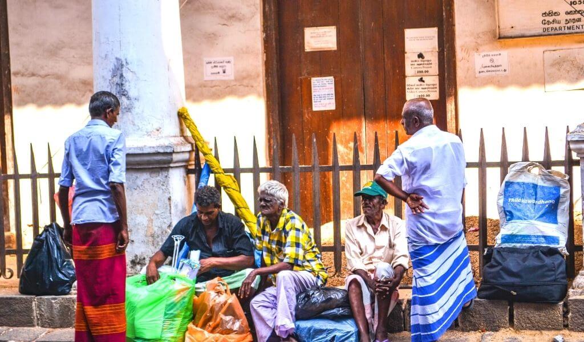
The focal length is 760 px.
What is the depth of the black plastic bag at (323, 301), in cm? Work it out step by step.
Edges: (295, 307), (349, 305)
Real size ≈ 34.8 cm
Apparent size = √((349 - 295)² + (307 - 305)²) = 54 px
Distance = focal length · real size / apparent size = 760 · 34.8 / 54 = 489.8 cm
